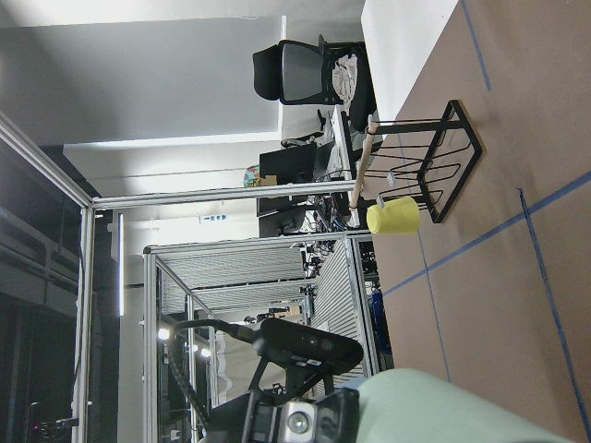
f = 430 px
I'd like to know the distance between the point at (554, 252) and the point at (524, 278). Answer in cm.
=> 8.3 cm
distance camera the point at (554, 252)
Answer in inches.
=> 22.1 in
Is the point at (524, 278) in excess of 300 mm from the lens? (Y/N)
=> Y
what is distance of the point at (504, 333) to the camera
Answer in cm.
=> 69.7 cm
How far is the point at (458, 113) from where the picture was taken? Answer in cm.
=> 76.9 cm
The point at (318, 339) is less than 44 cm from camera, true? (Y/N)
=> Y
